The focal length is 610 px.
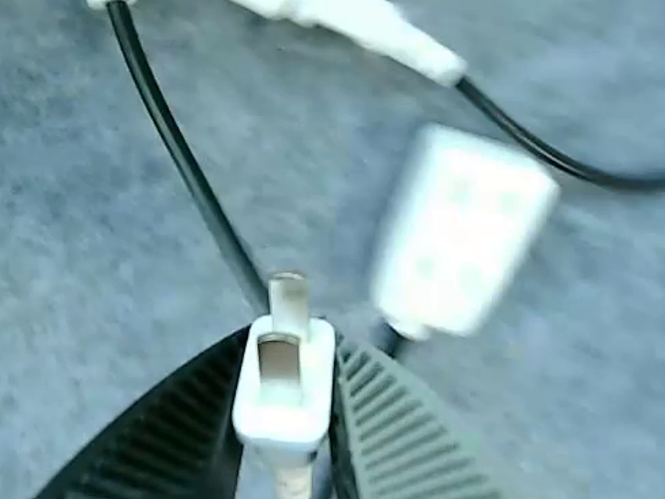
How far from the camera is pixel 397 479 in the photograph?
0.286ft

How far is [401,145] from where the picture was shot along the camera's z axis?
0.159 m

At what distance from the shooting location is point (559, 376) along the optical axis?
189 mm

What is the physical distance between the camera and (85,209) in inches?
6.43

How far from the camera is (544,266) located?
0.571ft

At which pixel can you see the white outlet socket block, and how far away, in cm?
(459, 232), 14.7 cm

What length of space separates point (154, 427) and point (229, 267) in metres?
0.081

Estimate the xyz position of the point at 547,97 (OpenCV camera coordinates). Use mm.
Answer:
(53, -37, 155)

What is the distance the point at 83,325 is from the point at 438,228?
0.107 metres

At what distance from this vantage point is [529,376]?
0.189 m

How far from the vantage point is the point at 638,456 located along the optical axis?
20.2 cm

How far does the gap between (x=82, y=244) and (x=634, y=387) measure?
168 mm

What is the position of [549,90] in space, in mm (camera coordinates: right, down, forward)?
(53, -39, 154)

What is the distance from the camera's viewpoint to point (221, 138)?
0.156 meters

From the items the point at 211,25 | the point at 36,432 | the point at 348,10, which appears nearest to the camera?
the point at 348,10

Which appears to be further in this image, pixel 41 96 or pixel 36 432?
pixel 36 432

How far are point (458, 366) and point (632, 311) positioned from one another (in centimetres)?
5.1

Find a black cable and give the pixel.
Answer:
(177,150)
